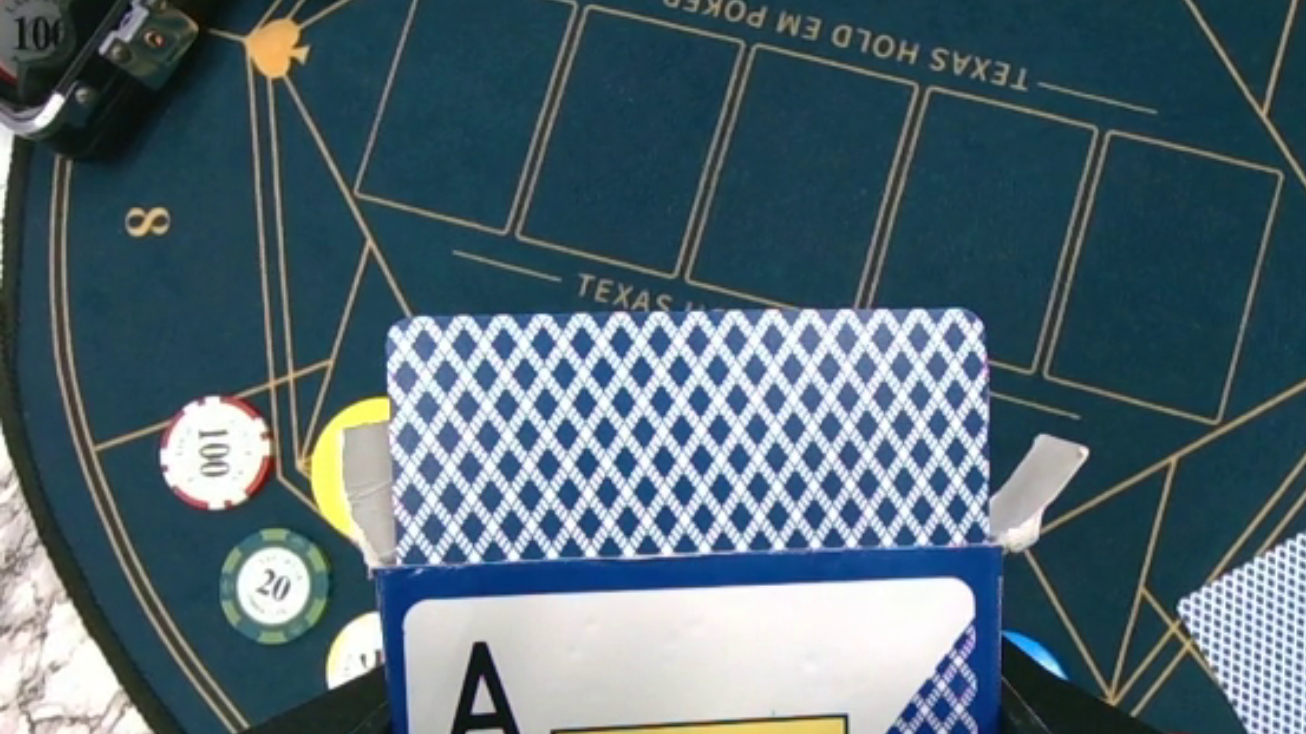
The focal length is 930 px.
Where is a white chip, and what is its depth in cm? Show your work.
Position in the image: (218, 444)
Endpoints: (216, 397), (216, 508)
Size in the image = 508 − 397 = 111 px
True size ≈ 3.9 cm
Distance from the camera = focal length × true size ÷ size in the image = 930 × 3.9 ÷ 111 = 32.7 cm
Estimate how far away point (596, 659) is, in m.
0.094
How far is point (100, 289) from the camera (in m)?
0.335
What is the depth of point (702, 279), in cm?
32.0
